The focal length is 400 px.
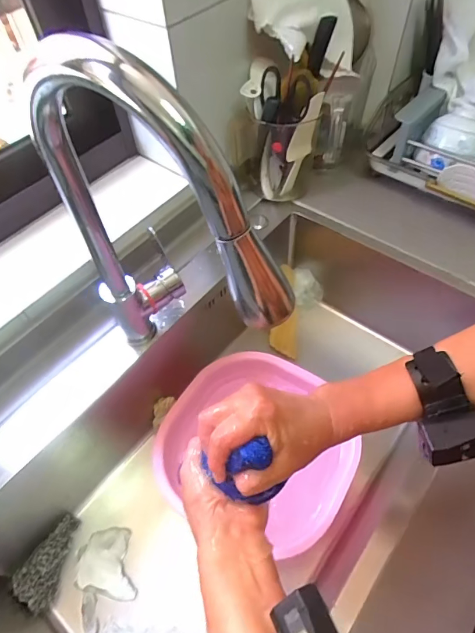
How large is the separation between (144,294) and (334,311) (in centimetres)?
42.5

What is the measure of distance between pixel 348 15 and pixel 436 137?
0.243m

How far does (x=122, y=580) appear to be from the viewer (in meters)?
0.558

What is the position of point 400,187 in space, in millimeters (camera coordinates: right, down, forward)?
(296, -236, 728)

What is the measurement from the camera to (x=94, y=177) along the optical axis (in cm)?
63.1

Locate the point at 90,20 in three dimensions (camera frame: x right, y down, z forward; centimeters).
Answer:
(-20.2, -40.7, 54.8)

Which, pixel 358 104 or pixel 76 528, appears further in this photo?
pixel 358 104

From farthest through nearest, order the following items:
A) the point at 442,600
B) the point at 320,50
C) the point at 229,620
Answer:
1. the point at 320,50
2. the point at 442,600
3. the point at 229,620

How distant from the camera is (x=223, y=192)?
254 mm

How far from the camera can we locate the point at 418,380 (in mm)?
342

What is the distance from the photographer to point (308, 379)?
0.636 m

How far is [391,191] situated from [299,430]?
55.1 centimetres

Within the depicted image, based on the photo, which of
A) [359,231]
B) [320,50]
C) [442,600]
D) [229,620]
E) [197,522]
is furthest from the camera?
[359,231]

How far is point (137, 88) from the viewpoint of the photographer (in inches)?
8.91

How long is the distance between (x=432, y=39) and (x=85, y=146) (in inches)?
24.52

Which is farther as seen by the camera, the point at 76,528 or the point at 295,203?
the point at 295,203

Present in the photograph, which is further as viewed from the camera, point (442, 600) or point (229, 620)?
point (442, 600)

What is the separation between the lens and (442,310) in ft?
2.462

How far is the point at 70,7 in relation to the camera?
1.742 ft

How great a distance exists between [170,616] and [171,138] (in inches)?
23.39

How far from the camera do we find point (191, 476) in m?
0.364

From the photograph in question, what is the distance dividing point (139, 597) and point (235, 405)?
39.6 centimetres

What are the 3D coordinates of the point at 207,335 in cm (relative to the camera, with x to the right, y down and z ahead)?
(-5.3, 3.5, 70.9)
